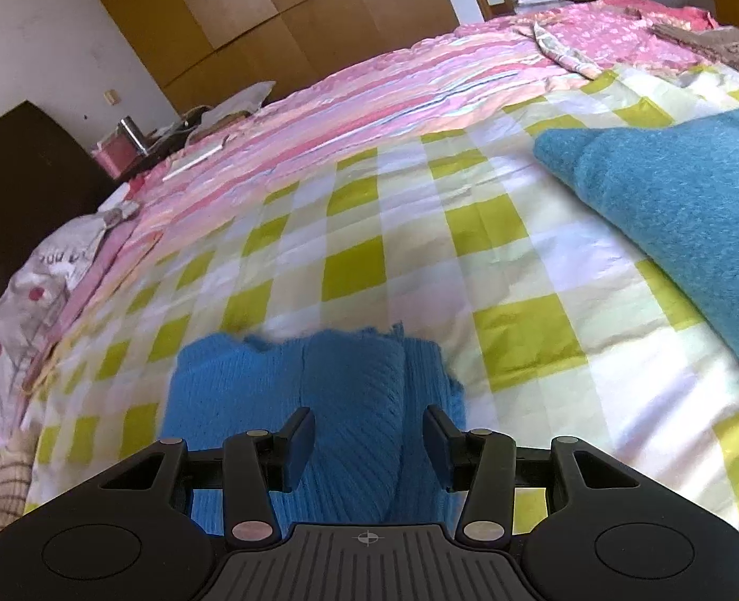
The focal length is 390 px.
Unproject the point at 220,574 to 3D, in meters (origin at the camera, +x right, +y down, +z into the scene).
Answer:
(-0.022, 0.039, 0.044)

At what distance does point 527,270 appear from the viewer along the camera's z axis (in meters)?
0.246

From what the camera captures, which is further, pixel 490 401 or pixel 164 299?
pixel 164 299

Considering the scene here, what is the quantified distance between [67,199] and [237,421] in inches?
56.35

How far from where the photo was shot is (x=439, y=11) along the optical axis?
1.687 meters

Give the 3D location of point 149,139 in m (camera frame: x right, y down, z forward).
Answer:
(-0.945, -0.706, 1.414)

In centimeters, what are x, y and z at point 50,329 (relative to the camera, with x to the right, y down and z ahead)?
(-64.4, 4.9, 60.4)

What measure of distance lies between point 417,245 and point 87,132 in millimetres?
1834

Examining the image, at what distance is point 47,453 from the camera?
1.167 feet

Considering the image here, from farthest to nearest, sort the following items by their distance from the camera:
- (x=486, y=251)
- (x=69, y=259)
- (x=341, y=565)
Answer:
1. (x=69, y=259)
2. (x=486, y=251)
3. (x=341, y=565)

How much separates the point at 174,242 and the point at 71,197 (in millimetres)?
930

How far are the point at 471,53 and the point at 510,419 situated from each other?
74.0 cm

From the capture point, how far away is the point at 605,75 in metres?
0.379

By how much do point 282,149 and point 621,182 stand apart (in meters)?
0.626

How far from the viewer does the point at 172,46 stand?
172.1cm

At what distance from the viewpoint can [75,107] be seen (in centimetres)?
127.8

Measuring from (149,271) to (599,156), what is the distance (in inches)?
24.57

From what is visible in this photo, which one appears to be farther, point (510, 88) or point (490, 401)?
point (510, 88)

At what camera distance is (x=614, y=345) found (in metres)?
0.185

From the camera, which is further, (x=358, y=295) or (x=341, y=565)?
(x=358, y=295)

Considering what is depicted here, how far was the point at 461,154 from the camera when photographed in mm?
383

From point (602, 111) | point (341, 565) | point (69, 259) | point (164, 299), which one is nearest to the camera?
point (341, 565)

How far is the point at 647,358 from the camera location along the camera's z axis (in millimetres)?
171
